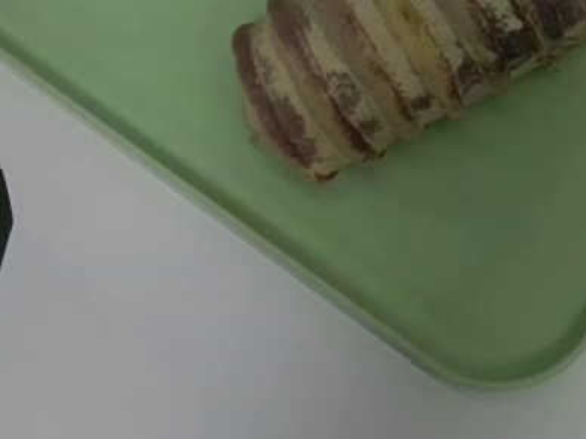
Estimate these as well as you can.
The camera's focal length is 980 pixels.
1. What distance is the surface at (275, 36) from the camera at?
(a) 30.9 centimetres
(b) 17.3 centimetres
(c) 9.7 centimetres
(a)
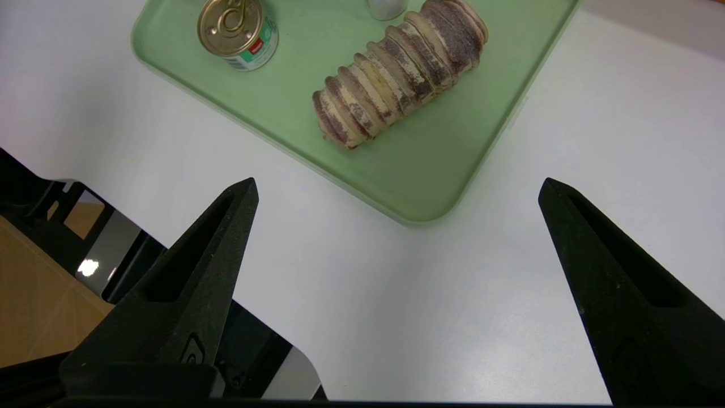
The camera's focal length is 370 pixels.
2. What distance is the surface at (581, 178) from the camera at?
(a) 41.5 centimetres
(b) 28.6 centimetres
(b)
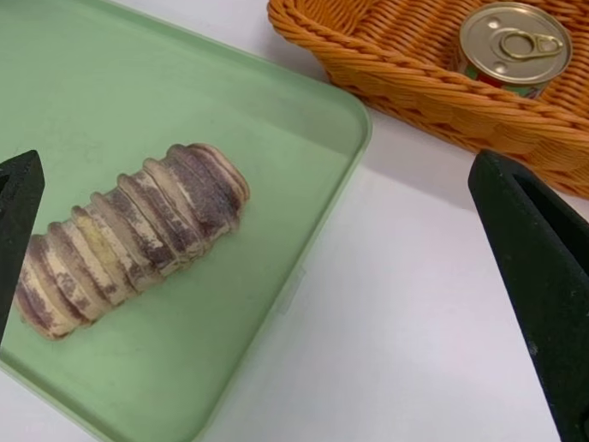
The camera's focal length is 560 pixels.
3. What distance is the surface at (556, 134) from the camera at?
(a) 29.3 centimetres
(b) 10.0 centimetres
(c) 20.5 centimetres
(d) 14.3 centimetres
(a)
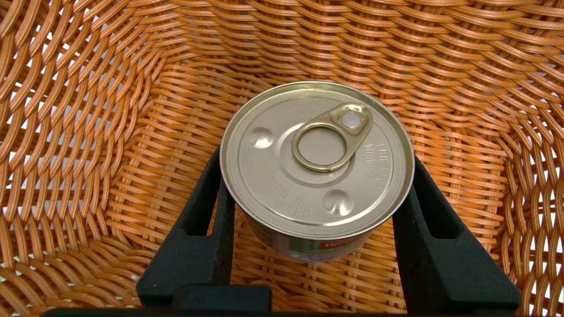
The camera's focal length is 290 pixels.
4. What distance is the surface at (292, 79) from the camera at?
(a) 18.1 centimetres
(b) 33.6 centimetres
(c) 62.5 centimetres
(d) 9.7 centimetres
(a)
